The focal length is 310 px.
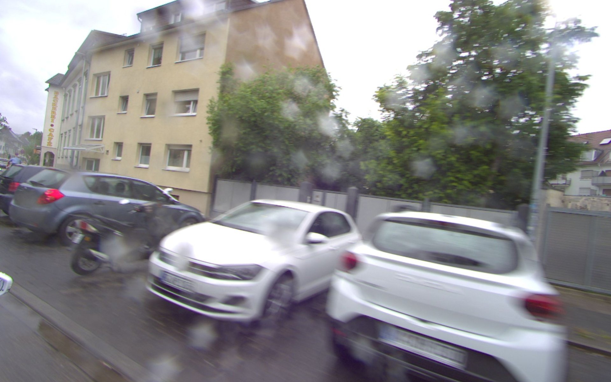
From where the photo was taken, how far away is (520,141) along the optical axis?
8.14 metres

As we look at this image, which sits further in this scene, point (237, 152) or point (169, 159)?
point (169, 159)

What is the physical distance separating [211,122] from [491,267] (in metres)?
12.9

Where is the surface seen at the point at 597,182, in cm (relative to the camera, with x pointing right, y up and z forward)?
(4337, 239, 4682)

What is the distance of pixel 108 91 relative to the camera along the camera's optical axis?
19746 mm

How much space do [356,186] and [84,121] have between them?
19.3 meters

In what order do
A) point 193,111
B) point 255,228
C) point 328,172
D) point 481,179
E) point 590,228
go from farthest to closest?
point 193,111 > point 328,172 > point 481,179 > point 590,228 > point 255,228

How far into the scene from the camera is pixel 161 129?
16234mm

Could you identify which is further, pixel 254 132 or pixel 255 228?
pixel 254 132

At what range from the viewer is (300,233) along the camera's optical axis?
13.6ft

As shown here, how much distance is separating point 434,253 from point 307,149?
33.8 feet

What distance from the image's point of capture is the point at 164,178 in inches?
624

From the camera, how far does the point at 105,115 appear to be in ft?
63.1

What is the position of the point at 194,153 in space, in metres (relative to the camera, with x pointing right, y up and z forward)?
(-5.28, 2.08, 14.80)

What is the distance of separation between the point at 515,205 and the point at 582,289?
8.11 feet

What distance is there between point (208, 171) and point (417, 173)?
9.02 metres

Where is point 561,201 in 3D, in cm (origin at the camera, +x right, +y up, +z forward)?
(2721, -24, 3361)

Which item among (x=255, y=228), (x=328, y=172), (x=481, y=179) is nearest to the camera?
(x=255, y=228)

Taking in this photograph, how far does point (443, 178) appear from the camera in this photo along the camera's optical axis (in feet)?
31.3

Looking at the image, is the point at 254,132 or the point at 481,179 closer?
the point at 481,179

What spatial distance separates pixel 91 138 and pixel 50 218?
1819 cm

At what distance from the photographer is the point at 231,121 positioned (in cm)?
1265

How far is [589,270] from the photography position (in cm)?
757
